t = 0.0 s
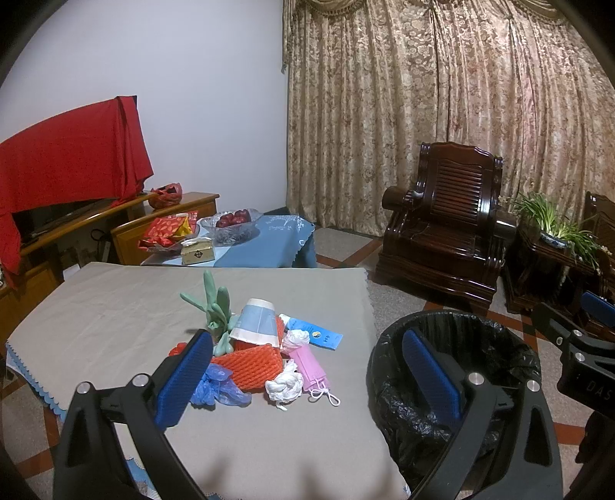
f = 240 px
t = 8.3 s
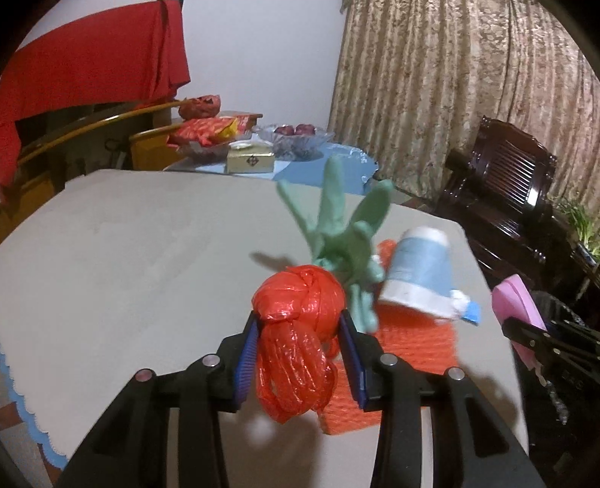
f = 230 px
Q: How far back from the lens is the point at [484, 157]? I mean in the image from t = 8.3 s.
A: 1.224 m.
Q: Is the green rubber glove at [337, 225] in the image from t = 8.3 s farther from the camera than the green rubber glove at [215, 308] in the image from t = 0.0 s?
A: No.
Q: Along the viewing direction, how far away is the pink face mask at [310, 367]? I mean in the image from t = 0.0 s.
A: 0.360 m.
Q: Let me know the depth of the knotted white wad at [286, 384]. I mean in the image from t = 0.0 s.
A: 0.309 m.
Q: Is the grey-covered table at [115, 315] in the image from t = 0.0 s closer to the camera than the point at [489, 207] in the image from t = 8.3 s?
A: Yes.
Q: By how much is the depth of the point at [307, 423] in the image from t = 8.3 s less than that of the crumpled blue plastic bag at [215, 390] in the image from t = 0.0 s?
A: 0.163 m.
